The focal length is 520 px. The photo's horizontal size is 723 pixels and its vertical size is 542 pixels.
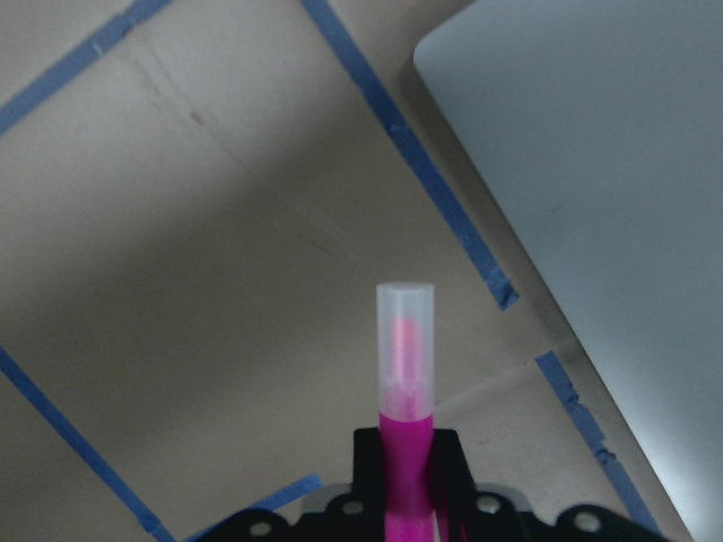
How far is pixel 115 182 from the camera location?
0.249 meters

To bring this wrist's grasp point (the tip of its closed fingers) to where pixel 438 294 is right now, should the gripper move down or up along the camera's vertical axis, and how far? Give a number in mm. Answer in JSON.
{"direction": "up", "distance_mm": 47}

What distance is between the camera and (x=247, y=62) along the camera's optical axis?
230 millimetres

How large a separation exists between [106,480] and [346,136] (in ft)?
0.772

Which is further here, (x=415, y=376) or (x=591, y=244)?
(x=591, y=244)

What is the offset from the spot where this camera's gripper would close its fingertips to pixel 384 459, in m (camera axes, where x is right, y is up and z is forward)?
(-0.007, 0.007, -0.018)

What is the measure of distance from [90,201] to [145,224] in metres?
0.028

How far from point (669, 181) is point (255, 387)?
220 mm

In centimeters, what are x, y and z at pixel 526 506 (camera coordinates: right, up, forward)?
(3.9, -5.6, 12.5)

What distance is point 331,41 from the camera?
0.742 feet

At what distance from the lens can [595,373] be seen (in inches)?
10.32

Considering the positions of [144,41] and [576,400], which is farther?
[576,400]

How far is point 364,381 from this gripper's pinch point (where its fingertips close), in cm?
11.1

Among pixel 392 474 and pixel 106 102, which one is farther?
pixel 106 102

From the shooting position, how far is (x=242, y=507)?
0.298 metres

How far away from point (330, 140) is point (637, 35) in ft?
0.439

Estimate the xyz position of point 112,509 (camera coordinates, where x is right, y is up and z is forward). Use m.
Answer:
(-0.147, -0.138, 0.304)

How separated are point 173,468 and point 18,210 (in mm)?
157

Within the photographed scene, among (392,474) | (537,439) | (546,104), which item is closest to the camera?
(392,474)

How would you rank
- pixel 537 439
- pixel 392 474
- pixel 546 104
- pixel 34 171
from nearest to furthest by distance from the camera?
pixel 392 474, pixel 546 104, pixel 34 171, pixel 537 439

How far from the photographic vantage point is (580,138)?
22.3cm

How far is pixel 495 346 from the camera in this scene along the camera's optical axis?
26.1cm

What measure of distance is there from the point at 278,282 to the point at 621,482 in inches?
8.30

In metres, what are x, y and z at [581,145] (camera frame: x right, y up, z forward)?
(0.093, 0.055, 0.224)

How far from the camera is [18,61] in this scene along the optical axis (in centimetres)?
23.5

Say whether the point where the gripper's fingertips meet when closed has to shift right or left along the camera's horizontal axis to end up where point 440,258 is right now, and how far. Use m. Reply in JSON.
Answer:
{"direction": "right", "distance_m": 0.024}

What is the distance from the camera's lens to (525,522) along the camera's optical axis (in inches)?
4.41
